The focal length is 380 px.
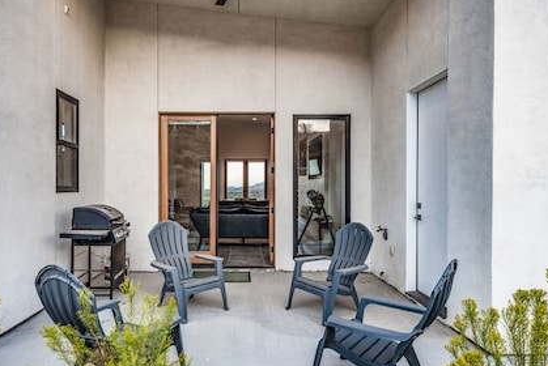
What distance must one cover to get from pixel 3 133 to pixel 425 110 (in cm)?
416

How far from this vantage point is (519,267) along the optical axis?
3076 mm

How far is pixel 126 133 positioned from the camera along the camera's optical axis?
5.43 m

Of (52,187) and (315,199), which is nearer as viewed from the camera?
(52,187)

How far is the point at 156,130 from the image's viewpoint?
544 centimetres

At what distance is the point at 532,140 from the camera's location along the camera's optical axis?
3.08 m

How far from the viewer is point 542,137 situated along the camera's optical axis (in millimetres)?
3091

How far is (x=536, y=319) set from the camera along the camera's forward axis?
59.3 inches

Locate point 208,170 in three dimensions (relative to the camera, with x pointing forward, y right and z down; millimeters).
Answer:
(5802, -1028, -191)

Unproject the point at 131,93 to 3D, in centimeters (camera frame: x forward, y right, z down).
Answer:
(542, -210, -131)

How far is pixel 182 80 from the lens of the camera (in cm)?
548

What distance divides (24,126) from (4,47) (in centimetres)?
68

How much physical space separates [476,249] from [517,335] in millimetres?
1732

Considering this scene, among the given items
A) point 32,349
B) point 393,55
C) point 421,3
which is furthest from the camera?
point 393,55

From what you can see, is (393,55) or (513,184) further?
(393,55)

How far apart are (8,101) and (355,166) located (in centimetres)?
434

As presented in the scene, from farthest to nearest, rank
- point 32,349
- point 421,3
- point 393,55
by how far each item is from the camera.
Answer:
point 393,55
point 421,3
point 32,349

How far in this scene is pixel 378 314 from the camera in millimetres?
3842

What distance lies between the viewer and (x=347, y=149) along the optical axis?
5.71m

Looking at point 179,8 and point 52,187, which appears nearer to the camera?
point 52,187

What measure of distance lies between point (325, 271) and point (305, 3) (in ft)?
12.2

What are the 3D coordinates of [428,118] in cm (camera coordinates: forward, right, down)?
(430, 165, -70)

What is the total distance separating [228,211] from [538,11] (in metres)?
5.71
